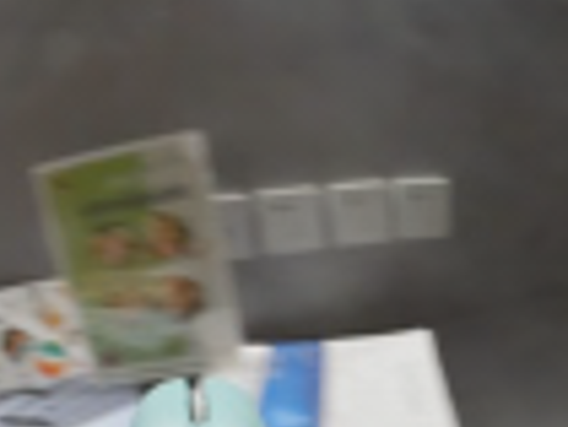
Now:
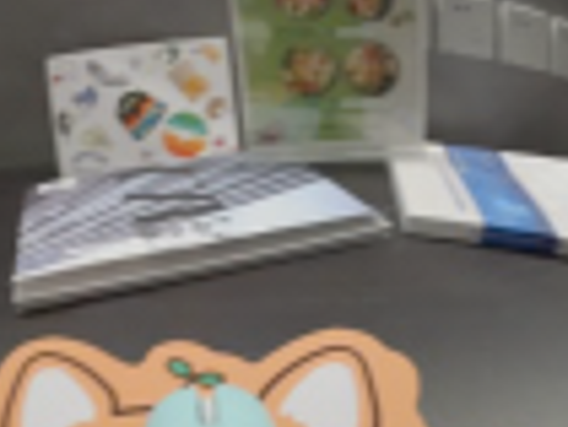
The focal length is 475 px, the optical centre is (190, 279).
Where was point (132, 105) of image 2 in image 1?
[9, 338]
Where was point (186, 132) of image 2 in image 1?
[52, 357]
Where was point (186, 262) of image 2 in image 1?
out of view
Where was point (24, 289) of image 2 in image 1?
out of view
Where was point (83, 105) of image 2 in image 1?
out of view
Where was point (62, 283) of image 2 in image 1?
out of view
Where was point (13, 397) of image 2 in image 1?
out of view
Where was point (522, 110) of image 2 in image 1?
[364, 286]
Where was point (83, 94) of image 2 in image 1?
out of view
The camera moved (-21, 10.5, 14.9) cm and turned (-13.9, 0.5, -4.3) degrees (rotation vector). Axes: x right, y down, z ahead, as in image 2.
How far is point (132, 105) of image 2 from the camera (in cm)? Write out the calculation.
Match in image 1: (9, 338)
Lens distortion: too large to triangulate
Depth ≈ 51.7 cm
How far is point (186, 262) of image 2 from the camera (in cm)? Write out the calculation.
Match in image 1: out of view, so can't triangulate
Depth ≈ 34.9 cm
